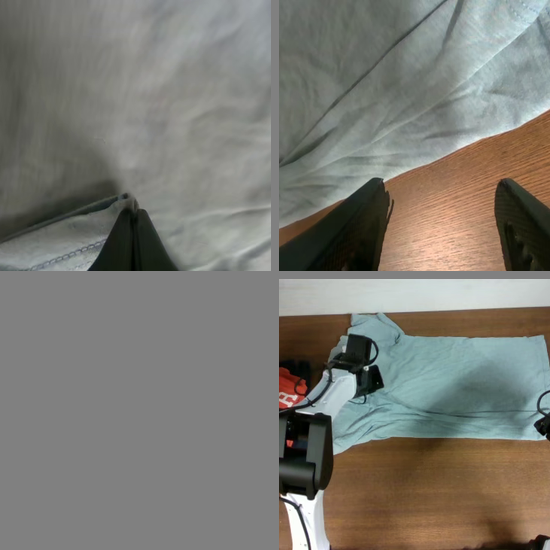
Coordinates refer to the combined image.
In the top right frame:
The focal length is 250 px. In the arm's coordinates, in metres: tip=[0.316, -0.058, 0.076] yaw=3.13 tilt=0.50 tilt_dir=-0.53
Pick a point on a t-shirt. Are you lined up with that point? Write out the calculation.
T-shirt: pixel (390, 75)
Where the gripper would land: (494, 163)
Gap right in the picture ≈ -0.081 m
Gap up in the picture ≈ 0.061 m
Picture right, in the arm's axes = (cos(yaw), sin(yaw)) = (cos(3.13), sin(3.13)) = (-1.000, 0.012)
Picture up, in the arm's axes = (-sin(yaw), cos(yaw)) = (-0.012, -1.000)
Move = gap right × picture right + gap up × picture up = -0.081 × (-1.000, 0.012) + 0.061 × (-0.012, -1.000) = (0.080, -0.062) m
New position = tip + move = (0.316, -0.058) + (0.080, -0.062) = (0.396, -0.120) m
Distance to move = √(0.080² + (-0.062)²) = 0.101 m
Lined up (within 0.02 m)? 0.101 ≥ 0.02, so no
